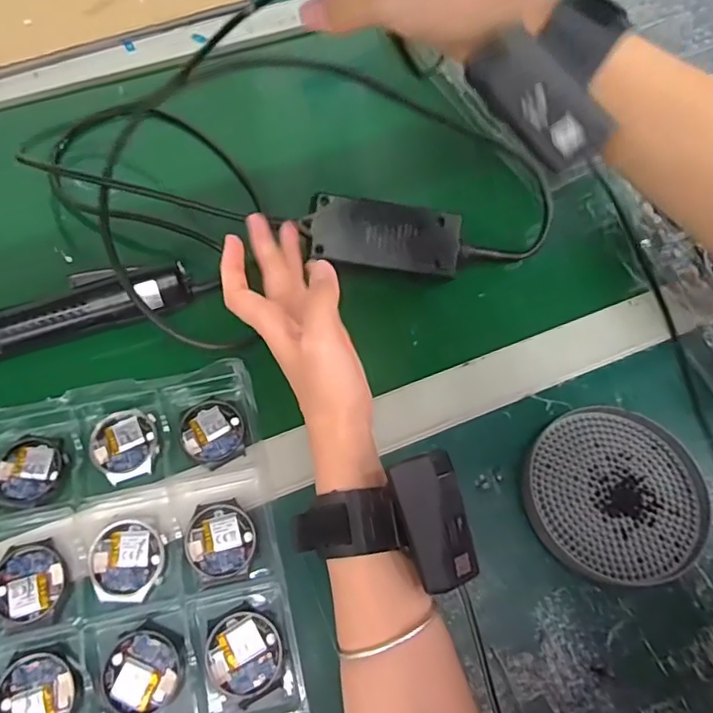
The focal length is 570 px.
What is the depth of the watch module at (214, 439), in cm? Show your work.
Endpoints: (213, 400), (213, 468)
Real span ≈ 4.7 cm
Span in the image = 468 − 400 = 68 px
Depth = focal length × real span / span in the image = 570 × 4.7 / 68 = 39.4 cm
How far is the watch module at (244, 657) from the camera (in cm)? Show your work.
Endpoints: (243, 607), (243, 706)
Real span ≈ 5.8 cm
Span in the image = 706 − 607 = 99 px
Depth = focal length × real span / span in the image = 570 × 5.8 / 99 = 33.4 cm
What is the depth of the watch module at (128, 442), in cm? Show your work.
Endpoints: (124, 411), (124, 481)
Real span ≈ 4.8 cm
Span in the image = 481 − 411 = 70 px
Depth = focal length × real span / span in the image = 570 × 4.8 / 70 = 39.1 cm
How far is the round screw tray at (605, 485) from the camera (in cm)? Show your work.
Endpoints: (523, 496), (709, 497)
Real span ≈ 12.4 cm
Span in the image = √((709 − 523)² + (497 − 496)²) = 186 px
Depth = focal length × real span / span in the image = 570 × 12.4 / 186 = 38.0 cm
